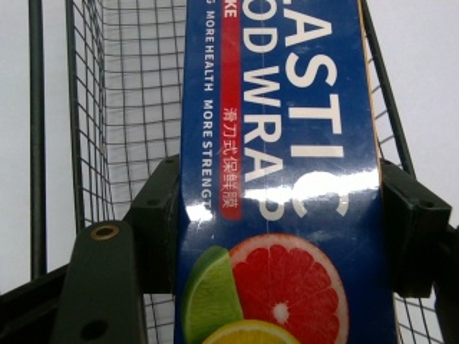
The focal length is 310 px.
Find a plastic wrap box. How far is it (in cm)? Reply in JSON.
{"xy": [283, 178], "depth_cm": 8.4}
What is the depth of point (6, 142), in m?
0.206
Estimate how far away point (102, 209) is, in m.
0.201
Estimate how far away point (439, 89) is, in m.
0.251
